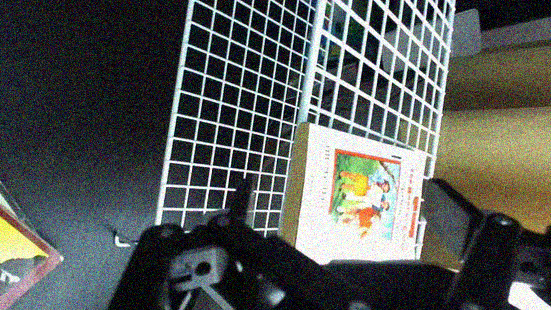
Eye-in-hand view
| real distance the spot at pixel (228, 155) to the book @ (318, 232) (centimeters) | 43.3 |
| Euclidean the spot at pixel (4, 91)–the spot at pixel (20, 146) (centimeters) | 7.1 |
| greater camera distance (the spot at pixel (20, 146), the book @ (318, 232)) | spot at pixel (20, 146) |
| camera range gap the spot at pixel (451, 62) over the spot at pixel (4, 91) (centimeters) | 21.7 |
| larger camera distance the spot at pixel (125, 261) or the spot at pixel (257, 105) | spot at pixel (257, 105) |
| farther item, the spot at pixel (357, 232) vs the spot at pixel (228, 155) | spot at pixel (228, 155) |
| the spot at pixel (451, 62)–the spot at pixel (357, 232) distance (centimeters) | 50.5 |
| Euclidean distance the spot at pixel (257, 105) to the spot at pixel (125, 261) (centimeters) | 38.4 |
